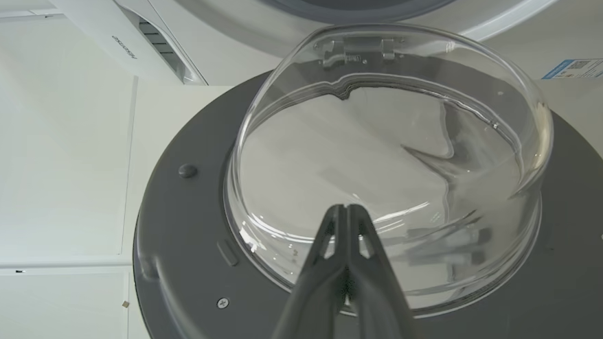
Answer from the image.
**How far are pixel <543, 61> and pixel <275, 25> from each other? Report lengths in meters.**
Straight line: 0.345 meters.

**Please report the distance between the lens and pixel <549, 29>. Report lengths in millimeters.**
Estimated at 360 millimeters.

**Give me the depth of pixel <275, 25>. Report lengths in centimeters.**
The camera is 39.8 centimeters from pixel <275, 25>.

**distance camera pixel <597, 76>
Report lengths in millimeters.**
Somewhere near 438 millimeters.

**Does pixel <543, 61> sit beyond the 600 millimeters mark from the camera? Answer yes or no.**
No.

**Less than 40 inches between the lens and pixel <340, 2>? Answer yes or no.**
Yes.

